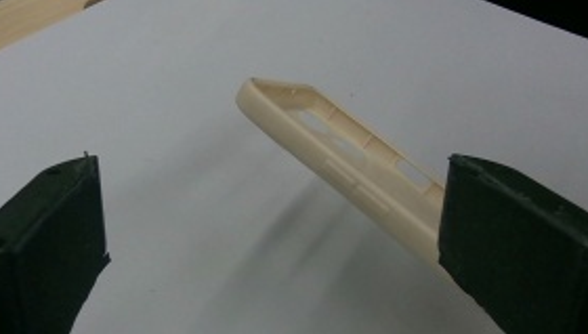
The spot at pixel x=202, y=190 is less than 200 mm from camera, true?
no

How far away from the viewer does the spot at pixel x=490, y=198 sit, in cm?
8.8 cm

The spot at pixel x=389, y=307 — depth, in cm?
25.1 cm

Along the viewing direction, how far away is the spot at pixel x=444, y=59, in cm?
39.7 cm

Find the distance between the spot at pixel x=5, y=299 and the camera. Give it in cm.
6.2 cm

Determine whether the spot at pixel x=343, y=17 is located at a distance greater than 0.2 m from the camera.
yes

